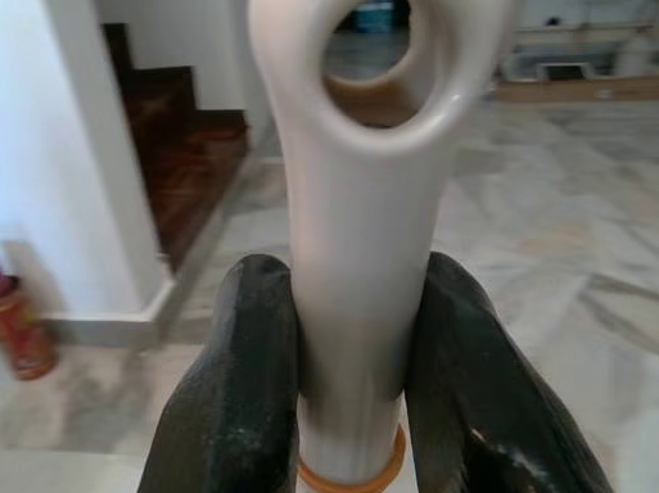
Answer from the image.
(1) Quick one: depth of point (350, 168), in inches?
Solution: 2.5 in
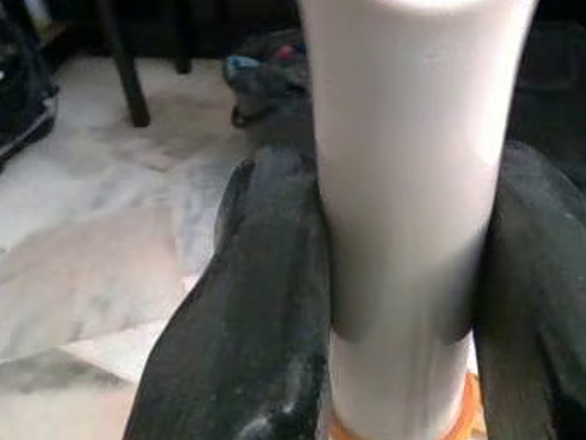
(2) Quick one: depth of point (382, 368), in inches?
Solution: 3.7 in
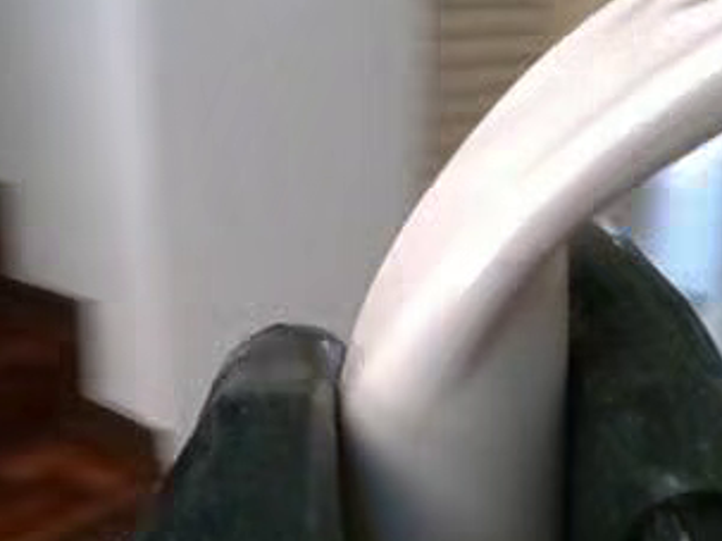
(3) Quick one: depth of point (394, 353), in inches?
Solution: 2.8 in
